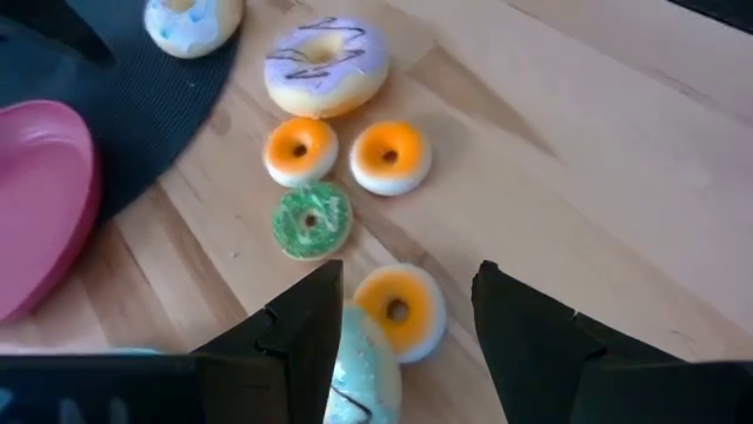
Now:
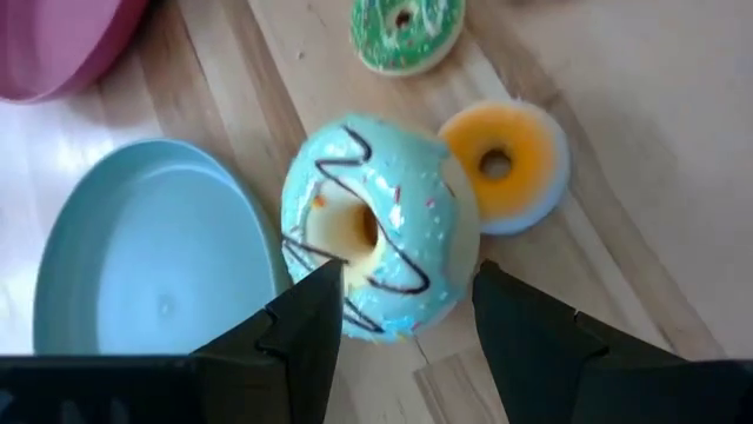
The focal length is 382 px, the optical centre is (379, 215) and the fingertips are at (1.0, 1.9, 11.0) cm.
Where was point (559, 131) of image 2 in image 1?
[432, 279]
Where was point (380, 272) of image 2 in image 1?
[336, 417]
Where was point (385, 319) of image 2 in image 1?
out of view
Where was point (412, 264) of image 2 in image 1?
[356, 402]
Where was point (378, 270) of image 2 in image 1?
[334, 415]
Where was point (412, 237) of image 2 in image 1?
[352, 382]
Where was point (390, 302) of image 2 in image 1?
out of view
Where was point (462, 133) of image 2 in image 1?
[370, 294]
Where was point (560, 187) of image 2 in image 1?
[444, 317]
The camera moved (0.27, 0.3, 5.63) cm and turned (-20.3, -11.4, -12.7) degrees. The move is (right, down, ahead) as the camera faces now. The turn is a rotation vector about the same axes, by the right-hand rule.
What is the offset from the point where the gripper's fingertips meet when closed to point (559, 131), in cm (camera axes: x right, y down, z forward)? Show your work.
In image 1: (432, 279)
Lens distortion: small
With the camera's turn undone = (432, 279) rotated by (20.3, 11.4, 12.7) degrees = (512, 162)
Disparity in x = 512 - 559 = -47 px
Pixels from centre = 512 - 379 = 133 px
Depth = (focal length * move right - pixels from centre * move ahead) / disparity = (382 * 0.27 - 133 * 5.63) / (-47) = (103.14 - 748.79) / (-47) = -645.65 / (-47) = 13.7 cm
Right of the camera = (x - centre x) * depth / focal length = (559 - 379) * 13.7 / 382 = 6.5 cm
Down from the camera = (y - centre y) * depth / focal length = (131 - 215) * 13.7 / 382 = -3.0 cm
Offset = (right, down, depth) - fingertips = (6.5, -3.0, 13.7) - (1.0, 1.9, 11.0) = (5.5, -4.9, 2.7) cm
Between the fingers? no
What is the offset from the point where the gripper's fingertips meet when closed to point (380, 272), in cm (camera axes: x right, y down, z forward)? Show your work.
In image 1: (336, 417)
Lens distortion: small, but the parallax is too slight for a reliable depth
Estimated depth ≈ 11.7 cm
Right of the camera = (x - centre x) * depth / focal length = (380 - 379) * 11.7 / 382 = 0.0 cm
Down from the camera = (y - centre y) * depth / focal length = (272 - 215) * 11.7 / 382 = 1.7 cm
Offset = (right, down, depth) - fingertips = (0.0, 1.7, 11.7) - (1.0, 1.9, 11.0) = (-1.0, -0.2, 0.7) cm
Between the fingers? maybe
